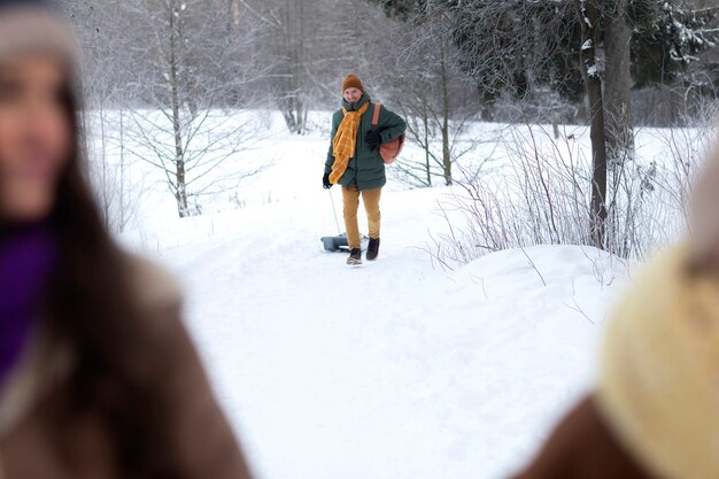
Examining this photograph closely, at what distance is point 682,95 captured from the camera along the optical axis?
718 centimetres

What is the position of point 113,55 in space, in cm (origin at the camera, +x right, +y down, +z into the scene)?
(-451, -336, 1407)

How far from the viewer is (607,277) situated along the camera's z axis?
557 cm

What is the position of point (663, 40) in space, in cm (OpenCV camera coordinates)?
(402, -263, 1019)

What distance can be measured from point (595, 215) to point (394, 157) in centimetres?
219

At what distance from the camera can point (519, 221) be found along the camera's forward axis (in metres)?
7.07

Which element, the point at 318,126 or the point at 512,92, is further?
the point at 318,126

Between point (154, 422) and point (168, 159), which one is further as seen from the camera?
point (168, 159)

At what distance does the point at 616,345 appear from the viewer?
0.90m

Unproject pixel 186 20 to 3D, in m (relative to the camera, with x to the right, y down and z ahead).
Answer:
(-3.71, -4.70, 16.50)

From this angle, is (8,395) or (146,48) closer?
(8,395)

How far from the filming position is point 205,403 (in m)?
1.21

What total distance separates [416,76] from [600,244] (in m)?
12.1

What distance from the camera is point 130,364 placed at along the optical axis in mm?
1111

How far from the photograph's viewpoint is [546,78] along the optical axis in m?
9.02

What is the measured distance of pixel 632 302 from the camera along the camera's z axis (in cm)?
89

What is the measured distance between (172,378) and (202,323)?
16.8 feet

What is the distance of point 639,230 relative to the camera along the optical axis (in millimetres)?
6480

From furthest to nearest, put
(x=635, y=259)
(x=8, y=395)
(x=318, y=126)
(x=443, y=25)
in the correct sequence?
(x=318, y=126) → (x=443, y=25) → (x=635, y=259) → (x=8, y=395)

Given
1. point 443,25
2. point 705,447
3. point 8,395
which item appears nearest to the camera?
point 705,447

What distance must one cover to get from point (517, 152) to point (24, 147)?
5964mm

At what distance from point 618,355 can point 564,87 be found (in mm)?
9070

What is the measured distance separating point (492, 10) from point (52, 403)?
7193mm
